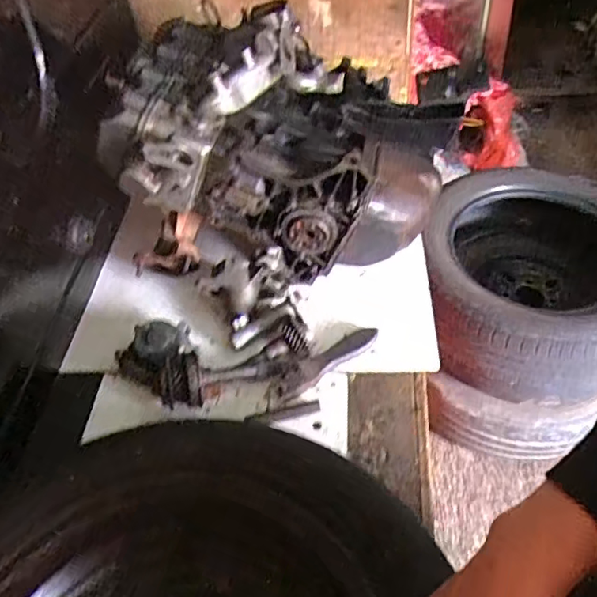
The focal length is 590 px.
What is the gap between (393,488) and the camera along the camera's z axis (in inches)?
29.00

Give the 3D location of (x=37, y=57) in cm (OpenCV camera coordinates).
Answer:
(-34.4, -31.8, 78.6)

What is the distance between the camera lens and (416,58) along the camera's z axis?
2011 millimetres

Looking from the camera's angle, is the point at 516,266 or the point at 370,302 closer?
the point at 370,302

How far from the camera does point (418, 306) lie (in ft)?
3.07

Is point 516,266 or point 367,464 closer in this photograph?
point 367,464

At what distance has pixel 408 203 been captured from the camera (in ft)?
2.91

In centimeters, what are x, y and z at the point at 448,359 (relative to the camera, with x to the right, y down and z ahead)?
(32.6, 13.2, 126.6)

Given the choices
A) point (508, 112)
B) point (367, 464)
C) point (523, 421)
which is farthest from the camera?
point (508, 112)

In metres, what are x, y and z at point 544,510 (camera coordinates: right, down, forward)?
(0.148, 0.128, 0.350)

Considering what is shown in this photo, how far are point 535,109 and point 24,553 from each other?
219.9cm

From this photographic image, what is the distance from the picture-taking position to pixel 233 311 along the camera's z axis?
0.92 metres

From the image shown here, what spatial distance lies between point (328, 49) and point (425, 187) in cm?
40.8

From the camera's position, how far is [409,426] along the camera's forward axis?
809 millimetres

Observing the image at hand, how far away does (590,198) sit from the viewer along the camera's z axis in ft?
4.40

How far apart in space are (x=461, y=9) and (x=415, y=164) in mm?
1952

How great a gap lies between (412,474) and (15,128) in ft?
2.33

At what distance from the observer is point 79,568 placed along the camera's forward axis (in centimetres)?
59.9

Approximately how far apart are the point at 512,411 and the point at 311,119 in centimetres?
82.4

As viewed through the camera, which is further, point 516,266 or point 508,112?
point 508,112

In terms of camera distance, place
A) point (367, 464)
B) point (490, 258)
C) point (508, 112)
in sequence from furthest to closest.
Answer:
point (508, 112), point (490, 258), point (367, 464)

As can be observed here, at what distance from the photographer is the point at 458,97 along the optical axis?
2.834 feet

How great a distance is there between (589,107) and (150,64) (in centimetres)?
203.6
